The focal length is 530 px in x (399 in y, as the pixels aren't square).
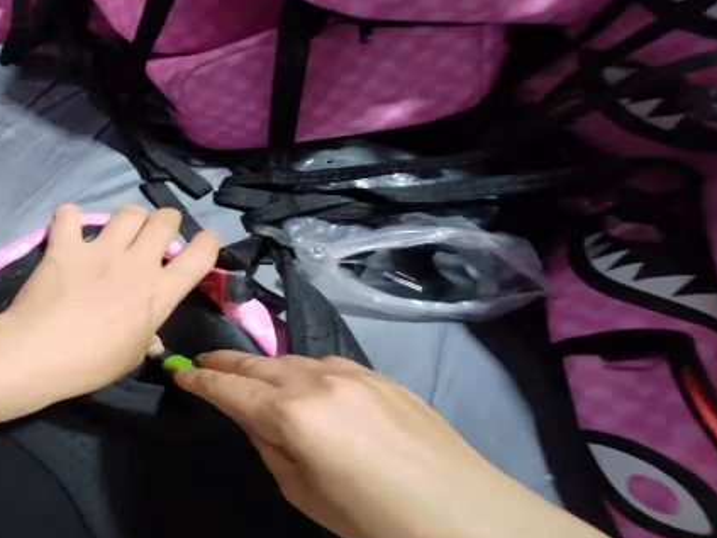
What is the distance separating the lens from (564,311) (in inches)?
25.76

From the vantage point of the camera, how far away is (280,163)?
1.995 feet

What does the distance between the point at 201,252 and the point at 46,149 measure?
35.5cm

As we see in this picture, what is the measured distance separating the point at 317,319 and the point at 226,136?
353 mm

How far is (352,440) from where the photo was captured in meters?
0.224

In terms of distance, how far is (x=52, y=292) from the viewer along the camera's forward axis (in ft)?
0.736

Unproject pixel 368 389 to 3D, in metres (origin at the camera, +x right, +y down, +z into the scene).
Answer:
(0.002, 0.063, 0.248)

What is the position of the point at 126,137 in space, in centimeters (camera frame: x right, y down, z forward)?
(-22.8, -19.4, 55.8)

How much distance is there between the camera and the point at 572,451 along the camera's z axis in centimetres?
62.1

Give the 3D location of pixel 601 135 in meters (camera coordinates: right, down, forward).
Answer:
(0.216, -0.182, 0.736)

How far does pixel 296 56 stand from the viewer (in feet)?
1.558

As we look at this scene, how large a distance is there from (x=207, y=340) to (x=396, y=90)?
16.65 inches

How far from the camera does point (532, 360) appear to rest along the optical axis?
2.214 ft

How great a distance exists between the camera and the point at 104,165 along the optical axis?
1.758 feet

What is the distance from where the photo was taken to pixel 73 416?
302 millimetres
